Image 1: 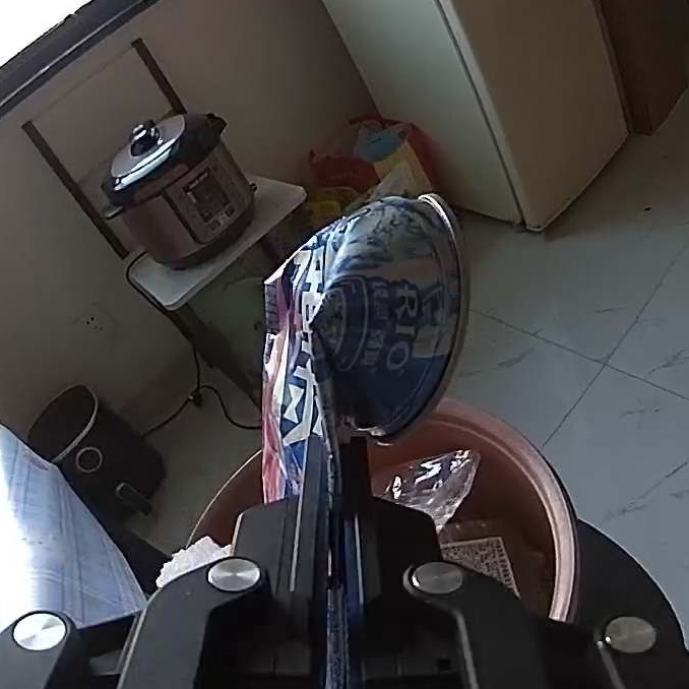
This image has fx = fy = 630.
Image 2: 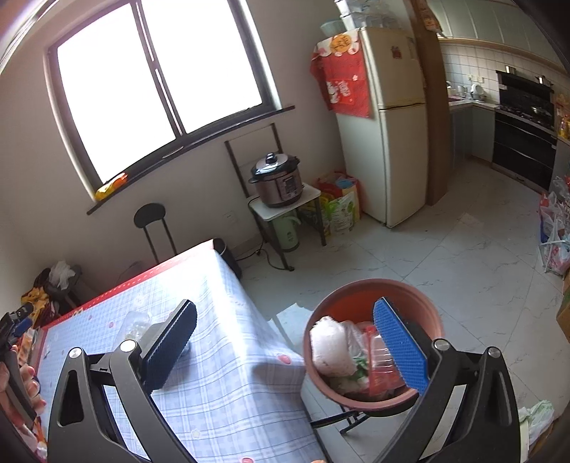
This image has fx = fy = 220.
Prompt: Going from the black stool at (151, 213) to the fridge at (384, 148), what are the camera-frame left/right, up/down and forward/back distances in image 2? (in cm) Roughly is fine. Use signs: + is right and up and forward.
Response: [137, 39, 5]

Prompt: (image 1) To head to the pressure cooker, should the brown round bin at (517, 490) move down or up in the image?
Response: up

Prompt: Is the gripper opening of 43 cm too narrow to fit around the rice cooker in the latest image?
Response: No.

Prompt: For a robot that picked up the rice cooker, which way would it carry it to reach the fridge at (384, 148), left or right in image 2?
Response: right

